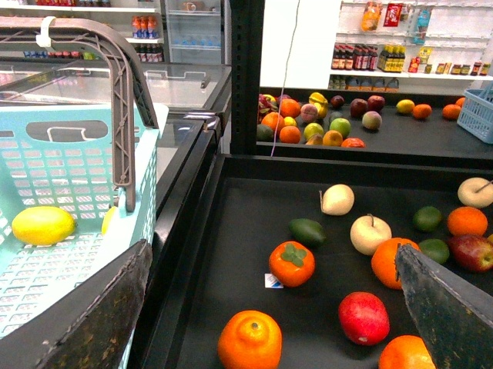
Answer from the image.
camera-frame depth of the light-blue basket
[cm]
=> 45.1 centimeters.
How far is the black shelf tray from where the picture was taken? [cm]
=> 69.1 centimeters.
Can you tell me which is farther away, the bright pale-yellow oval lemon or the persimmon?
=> The persimmon.
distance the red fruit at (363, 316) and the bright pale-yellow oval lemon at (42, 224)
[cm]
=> 49.9 centimeters.
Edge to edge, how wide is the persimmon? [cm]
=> 8.2 centimeters.
